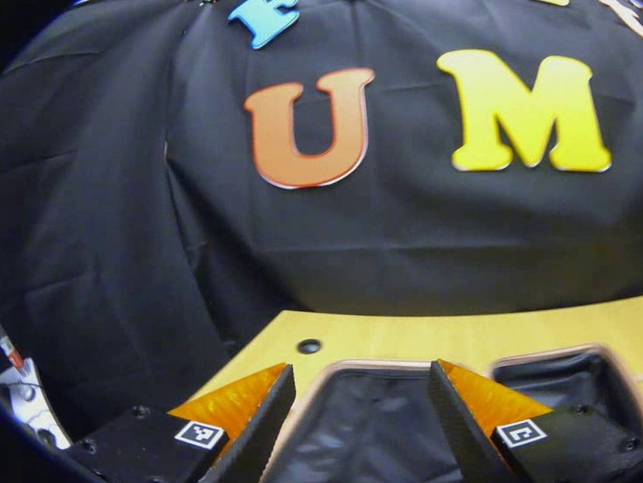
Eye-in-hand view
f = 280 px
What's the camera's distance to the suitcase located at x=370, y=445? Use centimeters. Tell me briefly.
From the lens, the suitcase located at x=370, y=445 is about 21.5 cm away.

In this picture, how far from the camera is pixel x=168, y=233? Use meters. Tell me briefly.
From where the picture was taken, pixel x=168, y=233 is about 0.640 m away.

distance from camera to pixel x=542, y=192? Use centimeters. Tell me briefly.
The depth of pixel x=542, y=192 is 37.7 cm.

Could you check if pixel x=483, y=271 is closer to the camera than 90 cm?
Yes

